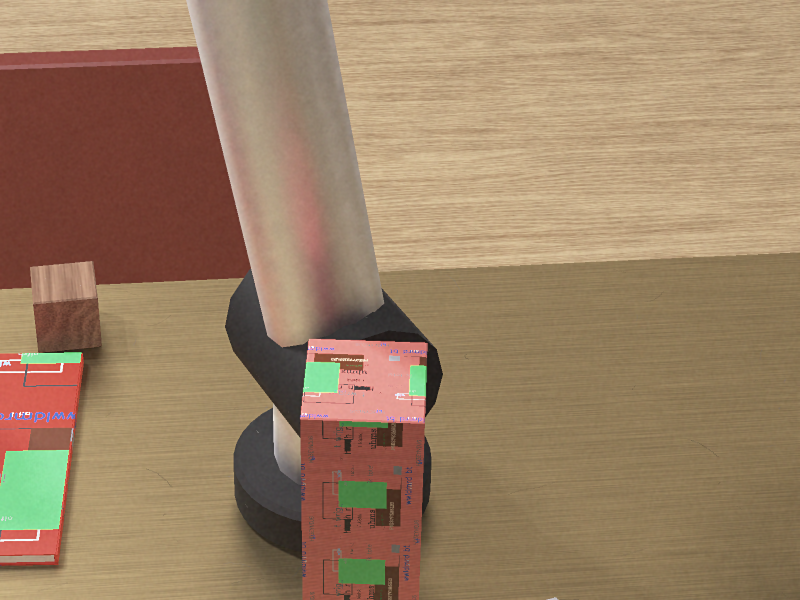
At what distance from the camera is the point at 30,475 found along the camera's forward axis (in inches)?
54.35

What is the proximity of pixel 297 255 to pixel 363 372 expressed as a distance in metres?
0.09

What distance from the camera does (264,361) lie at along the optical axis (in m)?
1.29

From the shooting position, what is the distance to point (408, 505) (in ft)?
3.85

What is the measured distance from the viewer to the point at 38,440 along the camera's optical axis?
55.49 inches

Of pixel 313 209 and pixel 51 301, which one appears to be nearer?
pixel 313 209

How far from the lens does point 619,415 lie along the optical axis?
145.8 centimetres

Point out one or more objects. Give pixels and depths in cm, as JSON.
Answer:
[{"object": "box", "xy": [362, 469], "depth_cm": 115.7}]

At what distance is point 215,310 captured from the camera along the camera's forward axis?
154.8cm

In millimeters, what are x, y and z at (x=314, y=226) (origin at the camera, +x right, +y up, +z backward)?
(-50, 43, -1200)

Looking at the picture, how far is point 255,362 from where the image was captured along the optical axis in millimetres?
1301

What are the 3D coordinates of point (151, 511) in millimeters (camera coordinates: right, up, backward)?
(-166, -141, -1368)

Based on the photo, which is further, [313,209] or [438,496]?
[438,496]

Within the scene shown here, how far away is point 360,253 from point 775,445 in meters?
0.37

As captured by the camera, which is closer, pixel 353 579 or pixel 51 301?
pixel 353 579

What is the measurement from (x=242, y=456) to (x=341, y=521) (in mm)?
195

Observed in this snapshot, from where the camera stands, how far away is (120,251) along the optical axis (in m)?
2.85

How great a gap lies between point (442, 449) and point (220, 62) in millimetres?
398
